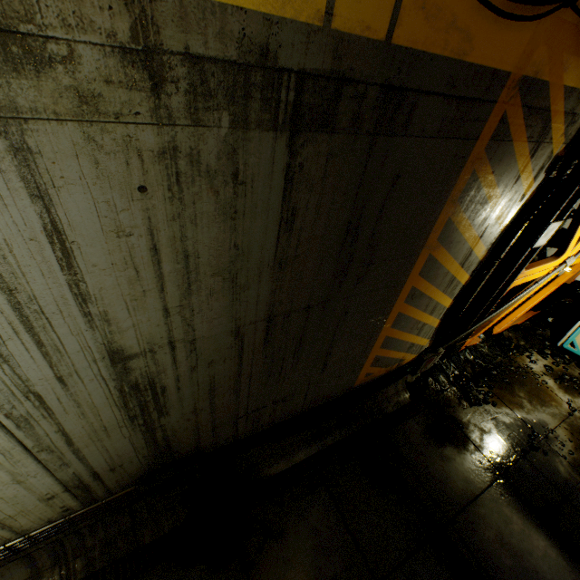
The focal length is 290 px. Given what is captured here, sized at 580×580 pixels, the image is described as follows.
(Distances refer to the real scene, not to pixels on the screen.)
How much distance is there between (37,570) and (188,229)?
15.4 feet

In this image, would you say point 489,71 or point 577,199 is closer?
point 489,71

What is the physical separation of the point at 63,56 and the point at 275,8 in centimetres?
92

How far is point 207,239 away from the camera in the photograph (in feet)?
6.28

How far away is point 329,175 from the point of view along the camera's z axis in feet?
6.73

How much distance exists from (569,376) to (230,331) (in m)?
9.09

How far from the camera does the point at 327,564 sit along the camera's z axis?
395cm

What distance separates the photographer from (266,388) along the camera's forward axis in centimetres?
359

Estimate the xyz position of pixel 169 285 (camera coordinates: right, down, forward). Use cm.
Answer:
(-83, -3, 200)

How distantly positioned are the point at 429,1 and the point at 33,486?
15.5 feet

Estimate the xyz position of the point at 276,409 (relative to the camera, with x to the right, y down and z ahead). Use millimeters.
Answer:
(-186, 1690, 4113)

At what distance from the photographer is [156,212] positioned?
1.65m

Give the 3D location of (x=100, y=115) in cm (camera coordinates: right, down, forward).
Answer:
(-84, -77, 128)

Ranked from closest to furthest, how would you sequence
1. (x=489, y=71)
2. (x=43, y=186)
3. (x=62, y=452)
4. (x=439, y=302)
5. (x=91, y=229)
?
(x=43, y=186), (x=91, y=229), (x=489, y=71), (x=62, y=452), (x=439, y=302)

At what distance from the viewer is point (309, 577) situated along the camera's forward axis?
12.5 ft

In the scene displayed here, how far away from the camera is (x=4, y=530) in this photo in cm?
286

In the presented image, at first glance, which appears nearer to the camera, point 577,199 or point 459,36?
point 459,36

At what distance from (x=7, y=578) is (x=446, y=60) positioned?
660cm

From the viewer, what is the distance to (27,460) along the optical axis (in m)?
2.40

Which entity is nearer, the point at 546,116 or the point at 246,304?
the point at 246,304

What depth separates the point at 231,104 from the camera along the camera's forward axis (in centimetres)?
149

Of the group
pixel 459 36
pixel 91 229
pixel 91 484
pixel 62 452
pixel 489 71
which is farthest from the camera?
pixel 91 484

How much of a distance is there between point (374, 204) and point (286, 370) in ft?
7.07
